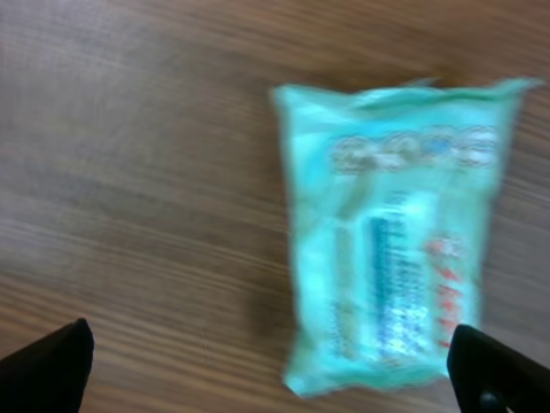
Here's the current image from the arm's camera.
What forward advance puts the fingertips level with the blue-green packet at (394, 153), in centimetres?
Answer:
6.8
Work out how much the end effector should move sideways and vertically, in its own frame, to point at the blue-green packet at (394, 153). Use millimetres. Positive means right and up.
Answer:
[48, 30]
